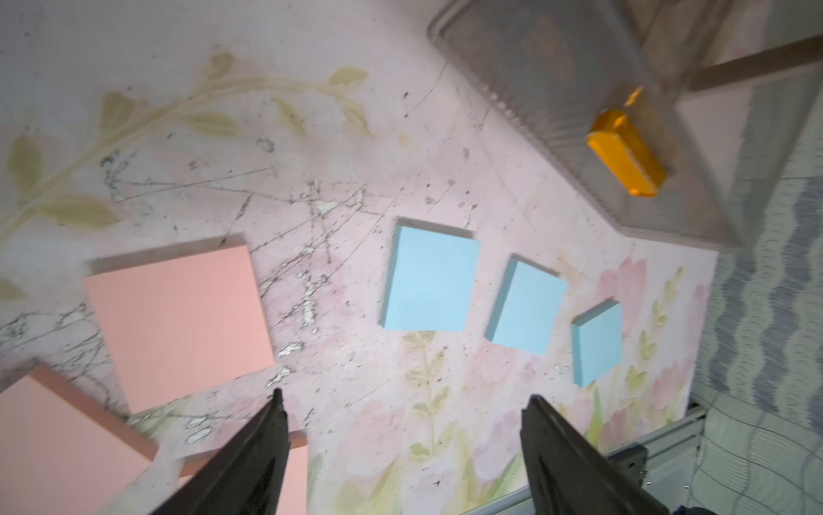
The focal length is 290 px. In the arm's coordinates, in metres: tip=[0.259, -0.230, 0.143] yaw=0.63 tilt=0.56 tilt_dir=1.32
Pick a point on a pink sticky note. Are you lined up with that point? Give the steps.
Pink sticky note: at (178, 312)
Where the gripper would land: (329, 303)
Gap right in the picture ~ -0.088 m
Gap up in the picture ~ 0.007 m (as if seen from straight overhead; perspective puts the point's pixel below the landing spot)
Picture right, in the arm's axes = (cos(yaw), sin(yaw)) = (cos(0.63), sin(0.63)) = (0.808, 0.589)
Picture up, in the arm's axes = (-sin(yaw), cos(yaw)) = (-0.589, 0.808)
Move = gap right * picture right + gap up * picture up = -0.088 * (0.808, 0.589) + 0.007 * (-0.589, 0.808) = (-0.075, -0.046) m
Target = tip + move = (0.259, -0.230) + (-0.075, -0.046) = (0.184, -0.276) m
Length of the move = sqrt((-0.075)**2 + (-0.046)**2) = 0.088 m
Lined up (within 0.02 m)? 0.088 >= 0.02, so no
